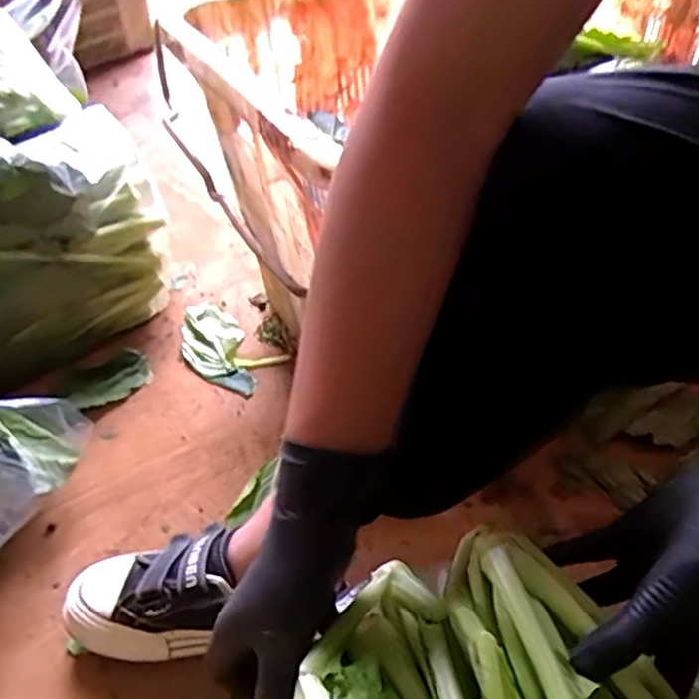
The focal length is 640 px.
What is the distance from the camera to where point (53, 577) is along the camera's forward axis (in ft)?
2.063

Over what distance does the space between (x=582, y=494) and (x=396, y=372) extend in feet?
1.334

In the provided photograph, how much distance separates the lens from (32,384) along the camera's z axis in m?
0.856

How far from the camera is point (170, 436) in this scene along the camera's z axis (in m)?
0.769

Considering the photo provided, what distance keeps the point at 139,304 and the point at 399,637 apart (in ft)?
2.197

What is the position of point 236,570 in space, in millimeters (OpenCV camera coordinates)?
(-89, 175, 493)

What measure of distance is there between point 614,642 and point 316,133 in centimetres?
35.7

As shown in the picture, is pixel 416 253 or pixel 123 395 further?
pixel 123 395

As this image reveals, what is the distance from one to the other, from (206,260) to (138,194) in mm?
224

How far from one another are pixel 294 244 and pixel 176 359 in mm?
320

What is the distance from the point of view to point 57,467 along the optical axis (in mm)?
669

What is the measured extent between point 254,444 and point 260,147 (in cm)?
33.8

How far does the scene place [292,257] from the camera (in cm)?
66.1

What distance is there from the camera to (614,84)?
0.336 metres

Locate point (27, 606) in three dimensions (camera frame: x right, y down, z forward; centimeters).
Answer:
(-31.0, 24.9, 60.8)

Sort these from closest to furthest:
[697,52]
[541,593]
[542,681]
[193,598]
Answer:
[542,681] < [541,593] < [193,598] < [697,52]

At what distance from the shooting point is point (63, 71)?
108.0cm

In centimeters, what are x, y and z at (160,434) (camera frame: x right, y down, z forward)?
(-22.6, 10.5, 77.7)

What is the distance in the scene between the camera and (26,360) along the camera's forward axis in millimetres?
828

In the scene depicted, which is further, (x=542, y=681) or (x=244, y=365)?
(x=244, y=365)

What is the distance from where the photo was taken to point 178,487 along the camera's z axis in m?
0.709

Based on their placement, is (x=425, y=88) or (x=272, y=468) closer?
(x=425, y=88)

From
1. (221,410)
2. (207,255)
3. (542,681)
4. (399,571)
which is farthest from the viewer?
(207,255)
